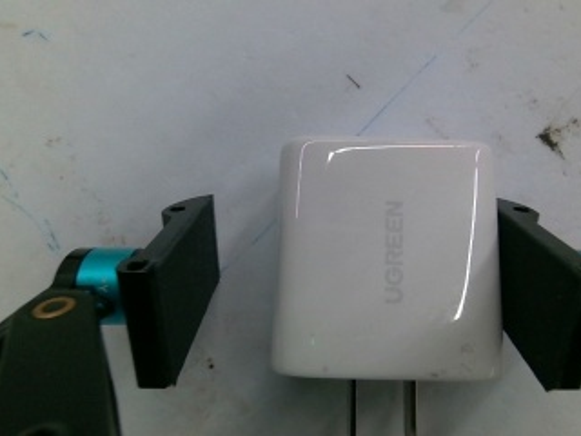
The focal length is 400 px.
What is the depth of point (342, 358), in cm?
7.4
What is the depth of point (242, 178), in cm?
10.8
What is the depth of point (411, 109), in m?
0.11
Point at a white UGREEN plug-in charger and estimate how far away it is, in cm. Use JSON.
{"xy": [389, 298], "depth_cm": 7.6}
